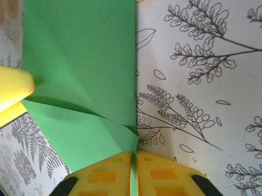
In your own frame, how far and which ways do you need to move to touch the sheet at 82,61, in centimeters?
3.3 to the left, then 5.0 up, then 3.2 forward
